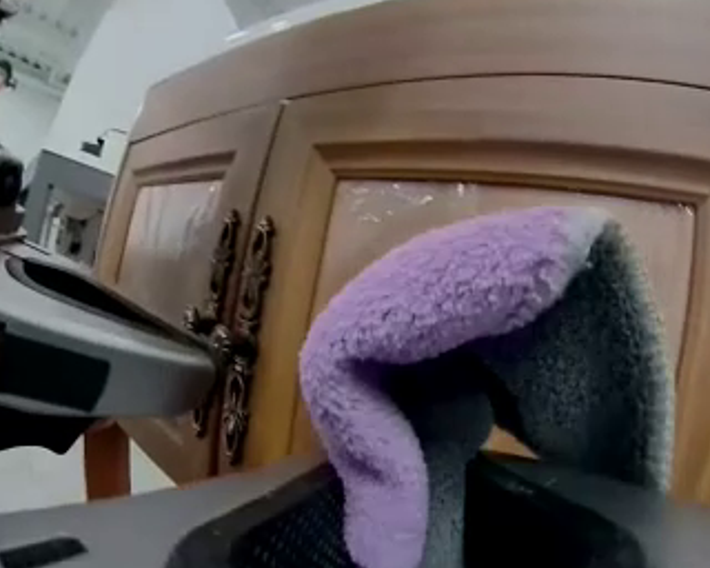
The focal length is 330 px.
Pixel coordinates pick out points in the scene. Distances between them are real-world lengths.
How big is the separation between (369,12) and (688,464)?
0.927 feet

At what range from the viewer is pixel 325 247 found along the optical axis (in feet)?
0.578

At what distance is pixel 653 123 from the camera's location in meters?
0.090

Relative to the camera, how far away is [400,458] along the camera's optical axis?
0.233ft

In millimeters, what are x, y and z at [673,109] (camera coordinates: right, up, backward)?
(122, 70, -86)

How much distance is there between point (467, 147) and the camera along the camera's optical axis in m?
0.135

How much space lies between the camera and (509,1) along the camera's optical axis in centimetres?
12.9

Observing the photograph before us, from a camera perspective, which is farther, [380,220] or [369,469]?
[380,220]

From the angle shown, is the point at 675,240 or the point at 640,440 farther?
the point at 675,240

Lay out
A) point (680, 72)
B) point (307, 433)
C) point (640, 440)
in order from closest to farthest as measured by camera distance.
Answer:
point (640, 440) → point (680, 72) → point (307, 433)

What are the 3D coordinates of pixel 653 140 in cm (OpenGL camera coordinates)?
(11.2, 5.6, -9.1)

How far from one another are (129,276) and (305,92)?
0.247 meters

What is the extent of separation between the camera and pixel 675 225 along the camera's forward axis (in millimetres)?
88

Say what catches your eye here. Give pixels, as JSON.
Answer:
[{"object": "cloth", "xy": [451, 356]}]

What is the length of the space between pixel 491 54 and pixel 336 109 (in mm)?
88

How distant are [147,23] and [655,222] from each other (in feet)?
14.185

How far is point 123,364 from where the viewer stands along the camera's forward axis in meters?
0.098

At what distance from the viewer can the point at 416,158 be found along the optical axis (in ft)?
0.488
